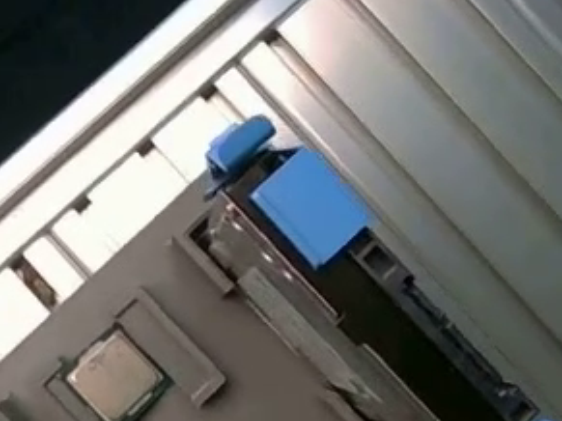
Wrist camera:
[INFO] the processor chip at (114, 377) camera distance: 13.2 in
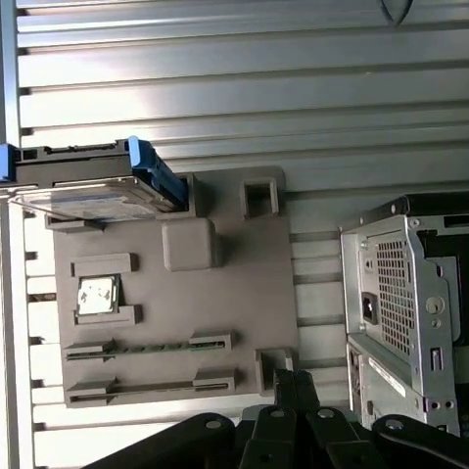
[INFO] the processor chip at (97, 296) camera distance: 13.6 in
